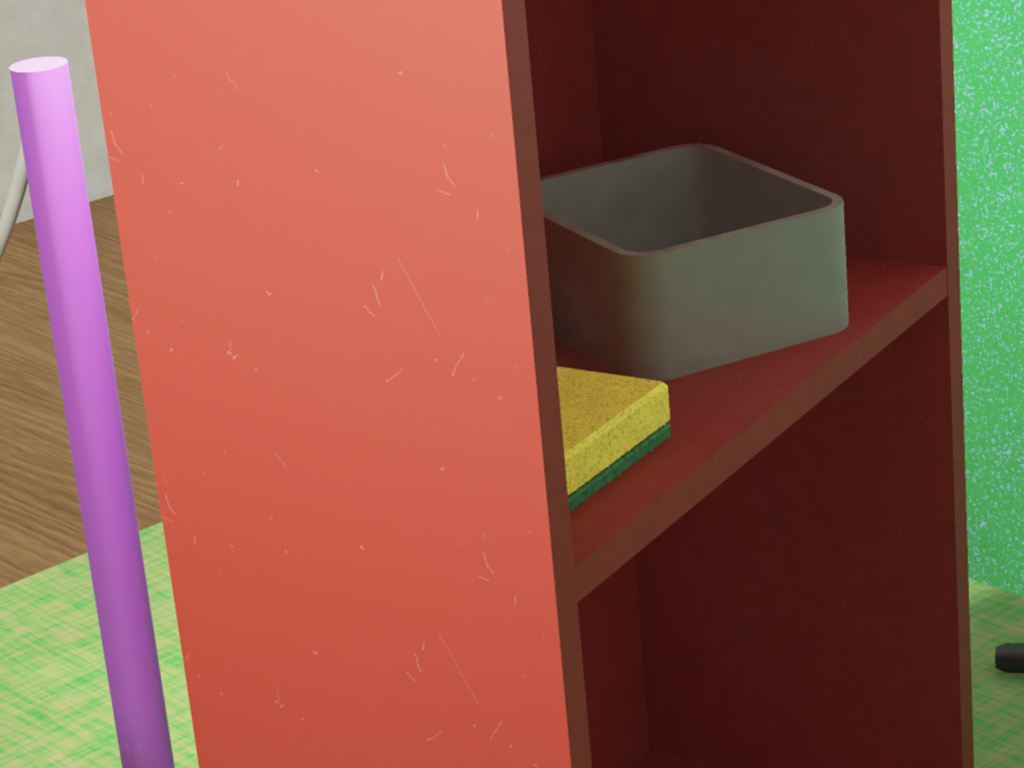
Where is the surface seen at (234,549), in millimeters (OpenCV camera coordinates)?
(-110, 66, 1066)

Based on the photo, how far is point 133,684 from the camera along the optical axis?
1.351 m

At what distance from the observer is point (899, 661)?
53.67 inches

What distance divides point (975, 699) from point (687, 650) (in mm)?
194

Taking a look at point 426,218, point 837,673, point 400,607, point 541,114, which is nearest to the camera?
point 426,218

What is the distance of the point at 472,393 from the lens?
0.973m

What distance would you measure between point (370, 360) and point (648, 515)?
0.131 metres

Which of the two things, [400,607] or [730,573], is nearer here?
[400,607]

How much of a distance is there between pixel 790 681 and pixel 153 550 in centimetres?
56.5

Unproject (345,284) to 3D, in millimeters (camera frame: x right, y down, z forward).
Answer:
(-61, -37, 986)

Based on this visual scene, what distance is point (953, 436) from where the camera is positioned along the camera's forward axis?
130.1 centimetres

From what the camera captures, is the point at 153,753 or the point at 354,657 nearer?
the point at 354,657

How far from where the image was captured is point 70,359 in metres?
1.288

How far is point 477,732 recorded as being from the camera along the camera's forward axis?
1.032 metres

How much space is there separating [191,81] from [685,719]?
585 mm

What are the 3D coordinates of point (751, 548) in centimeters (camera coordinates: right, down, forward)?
(12.4, 8.5, 138.7)

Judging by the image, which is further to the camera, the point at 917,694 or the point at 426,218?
the point at 917,694

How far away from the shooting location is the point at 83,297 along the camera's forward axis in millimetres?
1277

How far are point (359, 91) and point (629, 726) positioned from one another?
0.587 m

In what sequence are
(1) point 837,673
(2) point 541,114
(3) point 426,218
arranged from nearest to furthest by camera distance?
(3) point 426,218 < (2) point 541,114 < (1) point 837,673

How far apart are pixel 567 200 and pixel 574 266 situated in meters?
0.084

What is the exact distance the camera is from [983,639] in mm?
1589

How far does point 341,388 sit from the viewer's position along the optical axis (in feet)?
3.299
